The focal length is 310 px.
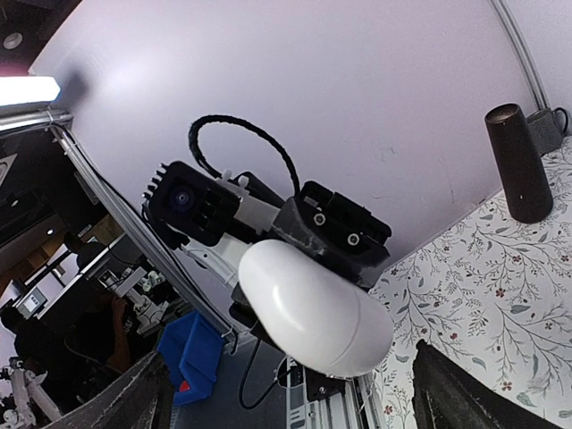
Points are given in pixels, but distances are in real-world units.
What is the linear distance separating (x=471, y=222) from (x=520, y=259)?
173mm

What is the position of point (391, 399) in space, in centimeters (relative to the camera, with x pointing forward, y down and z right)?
(37.6, 27.6, 15.3)

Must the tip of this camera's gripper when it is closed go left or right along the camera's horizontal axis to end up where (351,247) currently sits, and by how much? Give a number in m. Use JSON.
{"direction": "right", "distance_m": 0.033}

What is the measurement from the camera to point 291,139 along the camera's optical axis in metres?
0.619

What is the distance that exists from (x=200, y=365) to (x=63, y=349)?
5.999ft

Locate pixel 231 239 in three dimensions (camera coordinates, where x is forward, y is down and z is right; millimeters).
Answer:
(187, 17, -35)

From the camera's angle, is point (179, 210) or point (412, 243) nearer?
point (179, 210)

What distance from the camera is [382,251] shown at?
0.526ft

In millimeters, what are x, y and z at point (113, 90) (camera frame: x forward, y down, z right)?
(571, -275, -392)

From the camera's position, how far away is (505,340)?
1.071ft

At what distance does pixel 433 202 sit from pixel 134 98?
72.2 cm

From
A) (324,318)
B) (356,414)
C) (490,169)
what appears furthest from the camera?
(490,169)

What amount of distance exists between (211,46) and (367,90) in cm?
33.6

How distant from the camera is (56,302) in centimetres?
60.6

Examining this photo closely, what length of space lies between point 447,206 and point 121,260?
862mm

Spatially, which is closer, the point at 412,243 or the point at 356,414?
the point at 356,414

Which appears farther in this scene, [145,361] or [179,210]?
[179,210]

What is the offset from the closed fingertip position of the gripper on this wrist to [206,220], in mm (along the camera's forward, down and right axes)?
(81, -48, -49)

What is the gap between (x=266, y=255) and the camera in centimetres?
9.3

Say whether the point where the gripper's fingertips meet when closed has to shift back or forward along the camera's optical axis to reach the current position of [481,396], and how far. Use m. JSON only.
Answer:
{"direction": "back", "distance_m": 0.037}

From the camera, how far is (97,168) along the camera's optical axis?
631mm

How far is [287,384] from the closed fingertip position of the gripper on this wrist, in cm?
51.4

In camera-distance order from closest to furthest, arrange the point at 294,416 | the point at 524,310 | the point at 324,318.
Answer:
the point at 324,318, the point at 524,310, the point at 294,416

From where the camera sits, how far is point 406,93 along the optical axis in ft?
1.913

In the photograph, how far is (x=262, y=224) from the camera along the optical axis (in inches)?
7.55

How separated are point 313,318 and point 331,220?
3.81 inches

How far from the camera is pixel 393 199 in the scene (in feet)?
2.177
